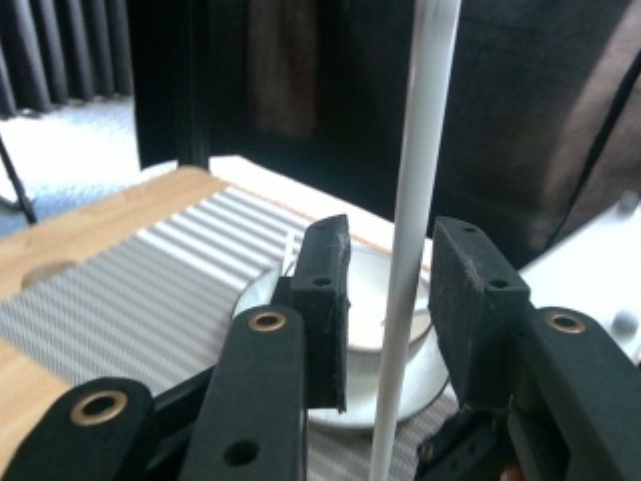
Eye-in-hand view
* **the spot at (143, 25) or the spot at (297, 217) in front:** The spot at (297, 217)
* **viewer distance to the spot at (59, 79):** 2.05 metres
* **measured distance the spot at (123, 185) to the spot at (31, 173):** 0.32 metres
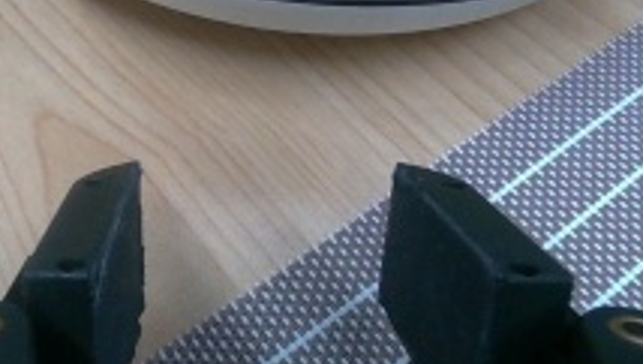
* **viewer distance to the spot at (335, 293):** 0.12 metres
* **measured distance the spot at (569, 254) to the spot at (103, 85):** 0.10 metres
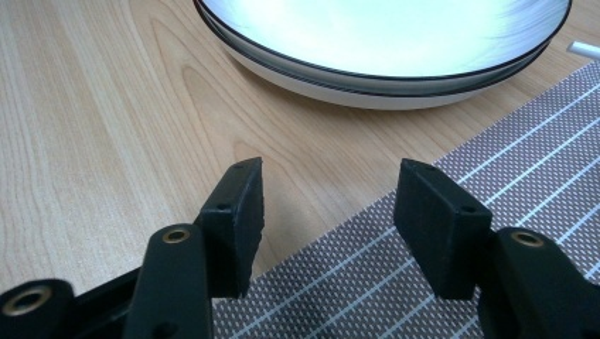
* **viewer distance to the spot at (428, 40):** 0.16 metres
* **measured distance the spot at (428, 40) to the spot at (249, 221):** 0.14 metres
